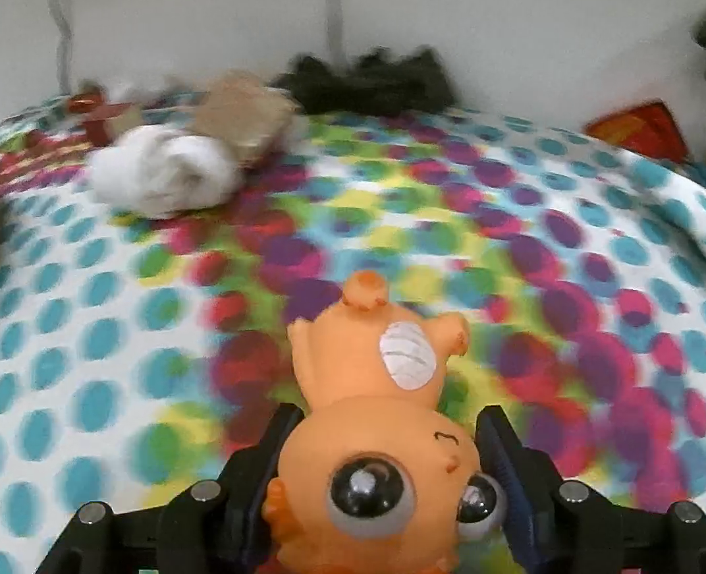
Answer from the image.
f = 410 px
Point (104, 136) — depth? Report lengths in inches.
It's roughly 11.2 inches from the lens.
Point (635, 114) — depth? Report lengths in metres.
It's roughly 0.233 metres from the lens.
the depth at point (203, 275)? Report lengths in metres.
That's 0.181 metres.
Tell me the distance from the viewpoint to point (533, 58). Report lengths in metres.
I'd say 0.249 metres.
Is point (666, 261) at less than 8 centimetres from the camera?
No
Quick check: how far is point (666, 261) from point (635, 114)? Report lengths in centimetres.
Around 13.8 centimetres.
